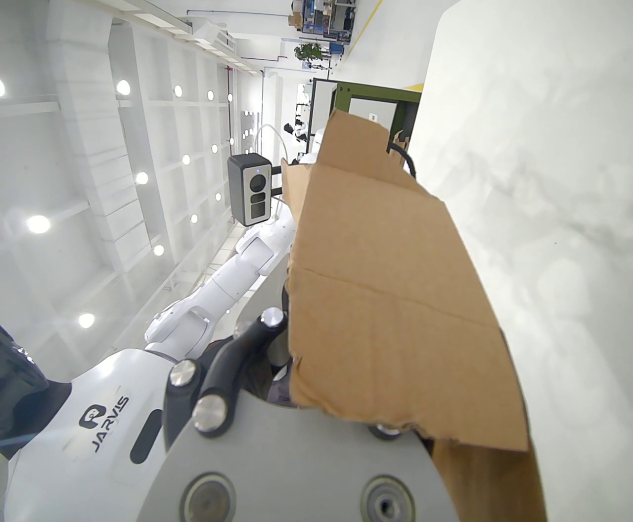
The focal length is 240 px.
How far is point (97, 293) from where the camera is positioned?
12.298 ft

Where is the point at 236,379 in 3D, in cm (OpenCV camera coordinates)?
(-2.1, 3.8, 6.4)

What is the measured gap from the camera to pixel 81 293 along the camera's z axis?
3.62 metres

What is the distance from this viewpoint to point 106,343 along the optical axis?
12.783 ft

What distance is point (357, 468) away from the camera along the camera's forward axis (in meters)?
0.04

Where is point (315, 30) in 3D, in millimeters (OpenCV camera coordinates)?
(117, -4093, 4225)

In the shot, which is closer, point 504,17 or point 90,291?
point 504,17

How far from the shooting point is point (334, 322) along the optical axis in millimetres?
63

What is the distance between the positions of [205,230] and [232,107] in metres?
3.72

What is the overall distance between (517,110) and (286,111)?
692.5 cm

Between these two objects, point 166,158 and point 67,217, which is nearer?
point 67,217

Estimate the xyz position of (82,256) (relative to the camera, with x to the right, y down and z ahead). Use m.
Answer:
(-3.778, 0.169, 3.681)

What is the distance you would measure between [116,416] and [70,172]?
4.84 metres

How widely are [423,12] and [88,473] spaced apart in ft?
8.54

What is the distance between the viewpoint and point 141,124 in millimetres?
4097

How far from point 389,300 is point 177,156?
6309 millimetres

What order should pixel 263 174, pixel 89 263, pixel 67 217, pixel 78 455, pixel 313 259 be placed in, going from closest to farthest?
1. pixel 313 259
2. pixel 263 174
3. pixel 78 455
4. pixel 67 217
5. pixel 89 263

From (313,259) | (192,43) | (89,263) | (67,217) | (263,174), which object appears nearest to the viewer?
(313,259)

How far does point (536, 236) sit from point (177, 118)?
6.36 metres

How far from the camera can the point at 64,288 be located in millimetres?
3399

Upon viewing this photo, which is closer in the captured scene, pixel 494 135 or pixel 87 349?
pixel 494 135

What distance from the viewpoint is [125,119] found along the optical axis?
4071 millimetres

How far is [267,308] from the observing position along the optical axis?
8.8cm
